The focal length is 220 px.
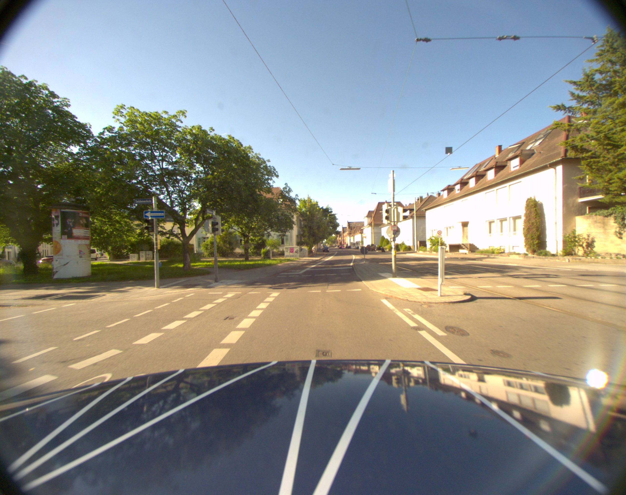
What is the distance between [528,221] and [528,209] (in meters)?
1.04

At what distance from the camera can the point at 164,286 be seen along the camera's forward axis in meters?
9.90

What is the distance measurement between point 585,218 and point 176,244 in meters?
44.2

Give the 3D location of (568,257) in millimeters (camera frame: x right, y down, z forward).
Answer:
(18617, 573, 16079)

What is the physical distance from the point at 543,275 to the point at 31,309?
19.6 meters

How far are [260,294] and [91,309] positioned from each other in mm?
4940

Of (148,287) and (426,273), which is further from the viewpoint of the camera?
(426,273)

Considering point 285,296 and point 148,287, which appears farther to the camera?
point 148,287

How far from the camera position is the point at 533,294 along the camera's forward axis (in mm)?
6803

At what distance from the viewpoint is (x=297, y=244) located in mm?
37869

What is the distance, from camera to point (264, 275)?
1298 cm

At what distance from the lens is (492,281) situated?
29.4 feet

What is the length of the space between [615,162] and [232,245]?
128 ft

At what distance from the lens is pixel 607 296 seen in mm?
6231

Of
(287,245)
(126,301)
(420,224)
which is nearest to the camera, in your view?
(126,301)

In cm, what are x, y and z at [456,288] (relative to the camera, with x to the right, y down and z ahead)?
(510, 137, 791)

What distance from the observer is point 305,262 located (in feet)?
73.2

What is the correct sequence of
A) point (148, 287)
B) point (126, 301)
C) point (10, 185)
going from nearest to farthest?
1. point (126, 301)
2. point (148, 287)
3. point (10, 185)

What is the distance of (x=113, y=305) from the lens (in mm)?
7065

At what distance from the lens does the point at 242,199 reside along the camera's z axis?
41.2 feet

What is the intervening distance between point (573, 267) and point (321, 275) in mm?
15168

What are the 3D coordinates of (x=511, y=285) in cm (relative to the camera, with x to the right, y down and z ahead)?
(715, 130, 795)

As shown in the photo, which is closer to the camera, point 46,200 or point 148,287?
point 148,287
